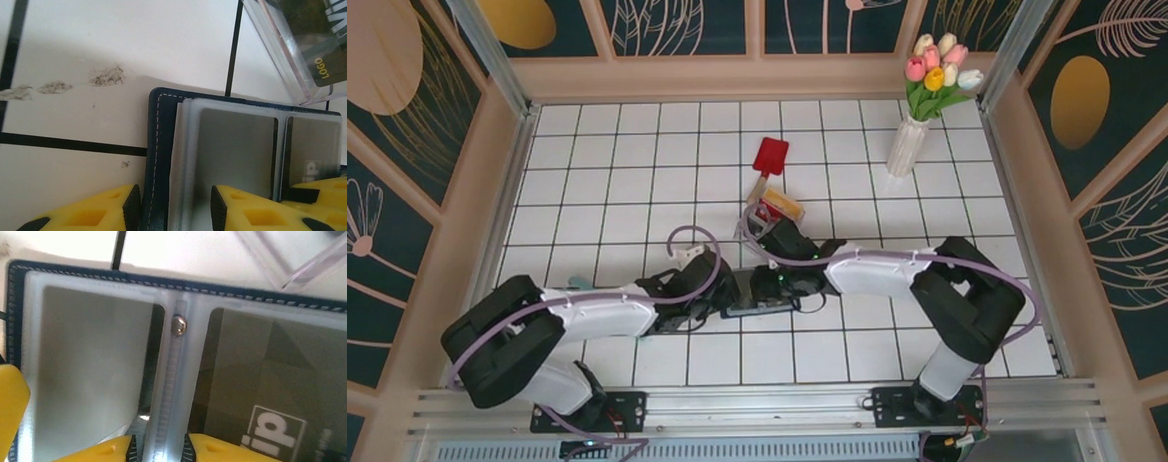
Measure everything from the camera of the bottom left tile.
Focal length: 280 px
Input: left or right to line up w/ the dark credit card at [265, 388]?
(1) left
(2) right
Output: 2
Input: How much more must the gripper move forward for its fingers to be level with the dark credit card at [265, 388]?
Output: 0.6 centimeters
